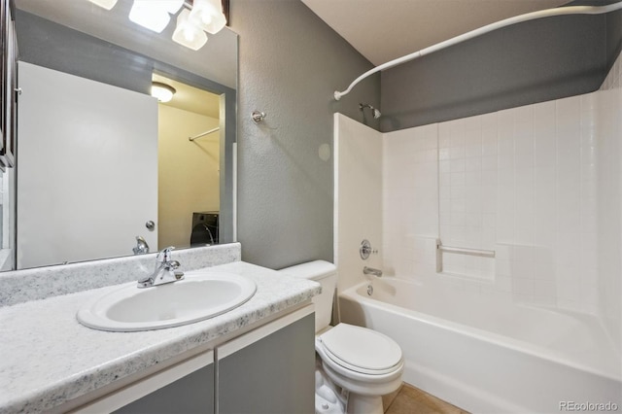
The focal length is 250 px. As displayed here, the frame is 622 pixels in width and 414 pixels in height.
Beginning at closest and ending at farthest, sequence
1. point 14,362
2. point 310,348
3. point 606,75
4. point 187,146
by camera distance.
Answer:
point 14,362
point 310,348
point 187,146
point 606,75

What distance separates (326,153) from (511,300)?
5.63 feet

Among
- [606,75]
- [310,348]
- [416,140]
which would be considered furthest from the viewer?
[416,140]

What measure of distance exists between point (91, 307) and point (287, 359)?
22.5 inches

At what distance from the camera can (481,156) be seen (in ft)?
6.52

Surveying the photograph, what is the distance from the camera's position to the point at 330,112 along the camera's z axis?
190 centimetres

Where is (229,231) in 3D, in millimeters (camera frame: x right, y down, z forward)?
(-420, 128, 1304)

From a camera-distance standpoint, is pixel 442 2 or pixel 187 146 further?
pixel 442 2

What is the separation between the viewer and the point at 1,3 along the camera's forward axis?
72cm

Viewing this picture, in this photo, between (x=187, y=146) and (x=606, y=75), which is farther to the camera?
(x=606, y=75)

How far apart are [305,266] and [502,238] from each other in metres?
1.51

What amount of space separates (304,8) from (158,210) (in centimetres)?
160

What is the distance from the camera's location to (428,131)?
2236mm

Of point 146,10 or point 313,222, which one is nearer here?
point 146,10

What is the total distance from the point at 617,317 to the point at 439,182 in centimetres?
126

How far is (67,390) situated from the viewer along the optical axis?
1.37ft

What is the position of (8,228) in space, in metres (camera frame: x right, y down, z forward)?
(-0.94, 0.07, 0.79)

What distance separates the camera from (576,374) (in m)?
1.09

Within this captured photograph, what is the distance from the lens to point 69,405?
1.43 ft

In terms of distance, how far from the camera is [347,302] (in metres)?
1.81

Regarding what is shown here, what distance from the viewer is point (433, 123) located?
2219mm

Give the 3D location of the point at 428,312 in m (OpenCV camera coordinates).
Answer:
(0.98, 0.88, 2.10)

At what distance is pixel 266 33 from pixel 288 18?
24cm
